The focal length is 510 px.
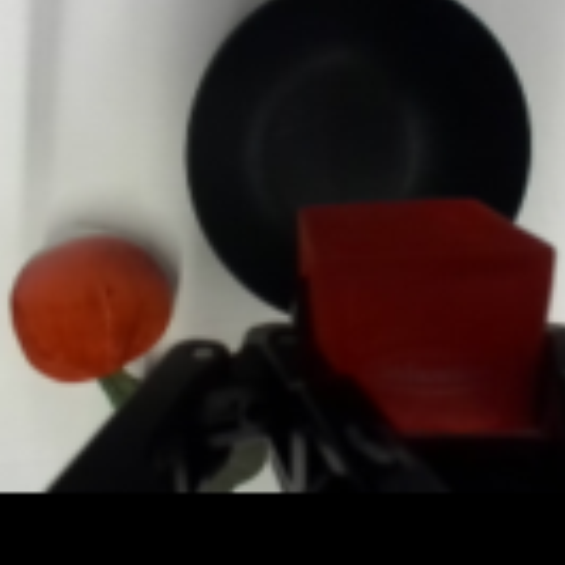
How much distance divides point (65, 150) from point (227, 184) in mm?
100

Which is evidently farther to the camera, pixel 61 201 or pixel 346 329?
pixel 61 201

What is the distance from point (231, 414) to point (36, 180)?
24.6cm

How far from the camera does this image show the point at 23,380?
12.92 inches

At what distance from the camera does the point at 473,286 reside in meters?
0.108

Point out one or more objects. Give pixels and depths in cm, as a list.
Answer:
- black bowl (358, 133): 29.7 cm
- red cube (426, 312): 11.0 cm

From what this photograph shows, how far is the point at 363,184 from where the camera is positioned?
0.304 meters

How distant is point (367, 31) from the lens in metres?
0.266

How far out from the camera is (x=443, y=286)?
10.8 cm

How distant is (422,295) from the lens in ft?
0.356

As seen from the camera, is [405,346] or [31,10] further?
[31,10]

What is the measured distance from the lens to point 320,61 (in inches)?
11.13

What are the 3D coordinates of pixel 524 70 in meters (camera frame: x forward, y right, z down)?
(0.299, 0.149, -0.131)

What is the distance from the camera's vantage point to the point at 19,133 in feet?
0.960

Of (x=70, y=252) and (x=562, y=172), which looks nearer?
(x=70, y=252)

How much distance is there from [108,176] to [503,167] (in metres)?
0.222

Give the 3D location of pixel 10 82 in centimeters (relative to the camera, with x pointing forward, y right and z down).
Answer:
(28.6, -15.2, -11.2)
